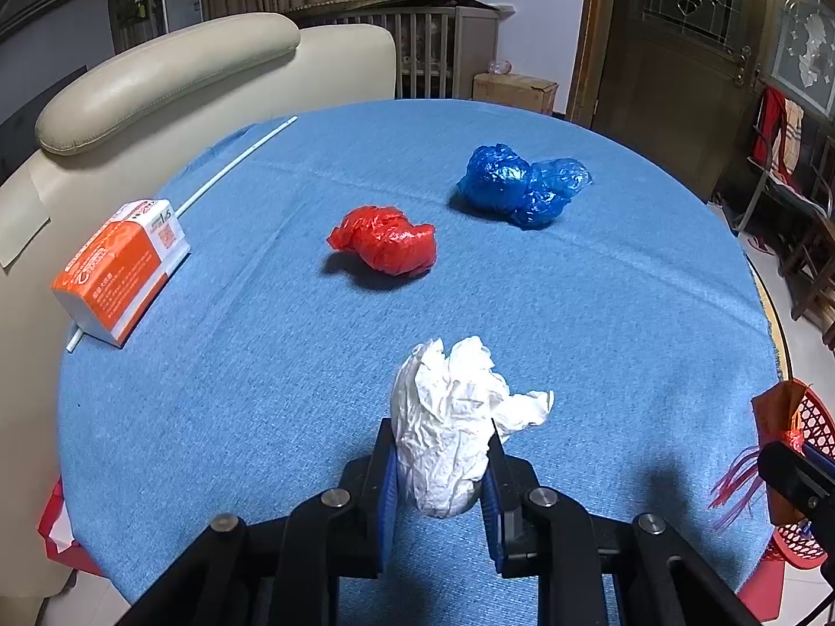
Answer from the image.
To help a person at the camera spot the blue plastic wad @ (520, 184), should I tell them it's left or right of the red plastic wad @ (387, 241)? Answer: Right.
If this image had been mistakenly mirrored left-to-right, on which side of the blue plastic wad @ (520, 184) would the red plastic wad @ (387, 241) appear, right or left? Answer: Right.
